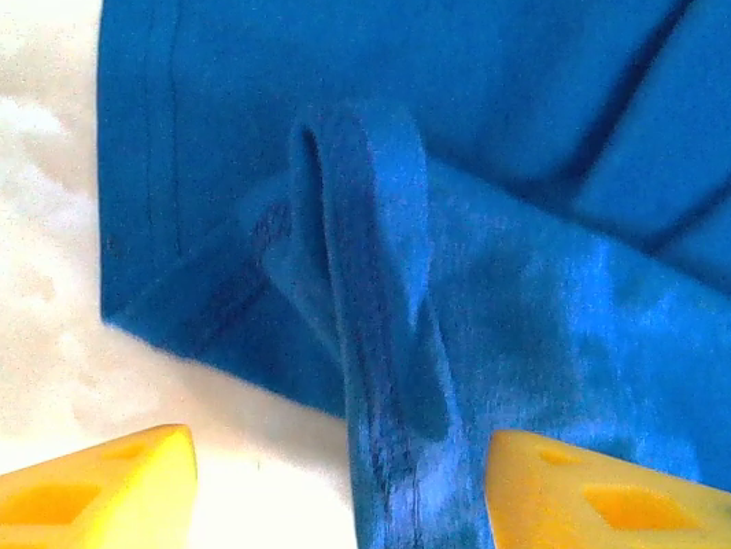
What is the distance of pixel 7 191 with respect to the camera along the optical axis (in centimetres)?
12.0

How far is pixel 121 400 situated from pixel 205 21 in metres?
0.091

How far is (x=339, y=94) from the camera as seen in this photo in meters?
0.124

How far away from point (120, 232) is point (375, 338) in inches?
2.73

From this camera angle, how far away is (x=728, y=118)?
0.129m

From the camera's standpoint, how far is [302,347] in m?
0.125

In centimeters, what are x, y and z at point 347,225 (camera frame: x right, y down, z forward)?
(-0.3, -0.8, 8.7)

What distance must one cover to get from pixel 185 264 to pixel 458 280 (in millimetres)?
62

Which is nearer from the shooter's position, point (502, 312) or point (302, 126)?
point (302, 126)

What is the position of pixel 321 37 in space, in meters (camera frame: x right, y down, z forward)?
(-0.010, -0.055, 0.124)

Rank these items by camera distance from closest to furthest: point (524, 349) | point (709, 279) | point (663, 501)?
point (663, 501)
point (524, 349)
point (709, 279)

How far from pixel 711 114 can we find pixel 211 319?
0.414 feet

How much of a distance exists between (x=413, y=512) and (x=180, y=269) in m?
0.072

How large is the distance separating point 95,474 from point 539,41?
4.94 inches

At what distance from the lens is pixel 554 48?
0.415 ft

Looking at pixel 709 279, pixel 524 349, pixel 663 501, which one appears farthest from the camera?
pixel 709 279

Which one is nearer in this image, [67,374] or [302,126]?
[302,126]

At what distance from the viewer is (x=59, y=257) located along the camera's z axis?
4.77 inches

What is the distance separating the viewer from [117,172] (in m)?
0.122

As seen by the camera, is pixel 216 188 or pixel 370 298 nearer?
pixel 370 298

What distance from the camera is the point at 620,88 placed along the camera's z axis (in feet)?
0.422

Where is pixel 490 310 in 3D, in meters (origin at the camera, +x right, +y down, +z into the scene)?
(0.025, 0.007, 0.110)

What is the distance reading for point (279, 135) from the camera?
0.407 ft
